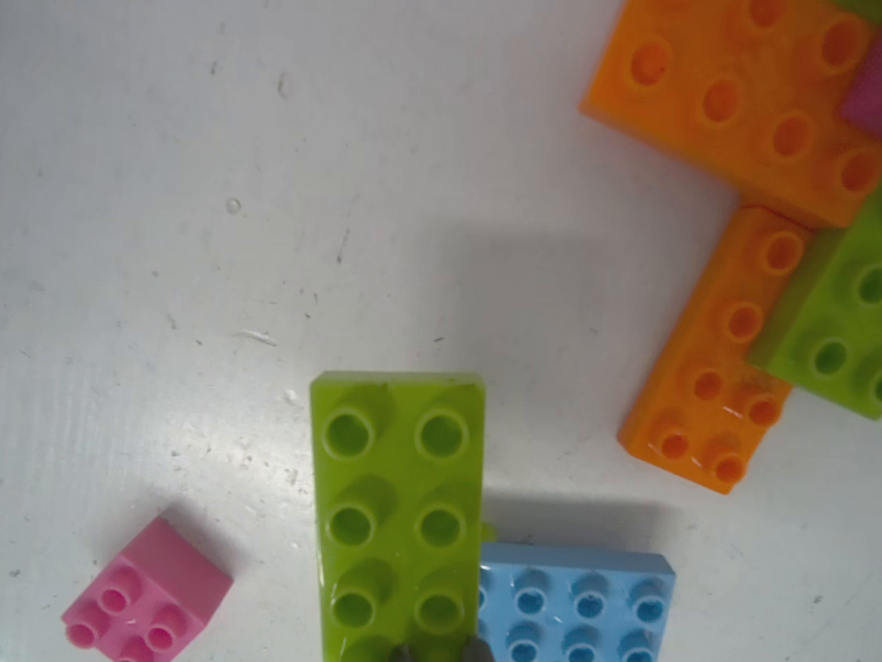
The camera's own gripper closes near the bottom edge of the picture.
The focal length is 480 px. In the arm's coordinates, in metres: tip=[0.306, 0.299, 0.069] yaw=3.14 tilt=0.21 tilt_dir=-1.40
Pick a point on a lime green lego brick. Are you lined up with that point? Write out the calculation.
Lime green lego brick: pixel (397, 530)
Going straight down, the gripper lands at: (412, 659)
Error right in the picture ≈ -0.003 m
Error up in the picture ≈ 0.029 m
Picture right, in the arm's axes = (cos(yaw), sin(yaw)) = (cos(3.14), sin(3.14)) = (-1.000, 0.002)
Picture up, in the arm's axes = (-sin(yaw), cos(yaw)) = (-0.002, -1.000)
Move = error right × picture right + error up × picture up = -0.003 × (-1.000, 0.002) + 0.029 × (-0.002, -1.000) = (0.003, -0.029) m
Target = tip + move = (0.306, 0.299) + (0.003, -0.029) = (0.309, 0.270) m
Distance to move = √(0.003² + (-0.029)²) = 0.029 m
Lined up (within 0.02 m)? 0.029 ≥ 0.02, so no
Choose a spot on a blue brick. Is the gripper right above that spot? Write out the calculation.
Blue brick: pixel (574, 615)
Going straight down, the gripper lands at: (412, 659)
Error right in the picture ≈ 0.045 m
Error up in the picture ≈ -0.018 m (measured parallel to the ground, though from here the point appears above the landing spot)
Picture right, in the arm's axes = (cos(yaw), sin(yaw)) = (cos(3.14), sin(3.14)) = (-1.000, 0.002)
Picture up, in the arm's axes = (-sin(yaw), cos(yaw)) = (-0.002, -1.000)
Move = error right × picture right + error up × picture up = 0.045 × (-1.000, 0.002) + (-0.018) × (-0.002, -1.000) = (-0.045, 0.018) m
Target = tip + move = (0.306, 0.299) + (-0.045, 0.018) = (0.261, 0.317) m
Distance to move = √((-0.045)² + 0.018²) = 0.048 m
Lined up (within 0.02 m)? 0.048 ≥ 0.02, so no
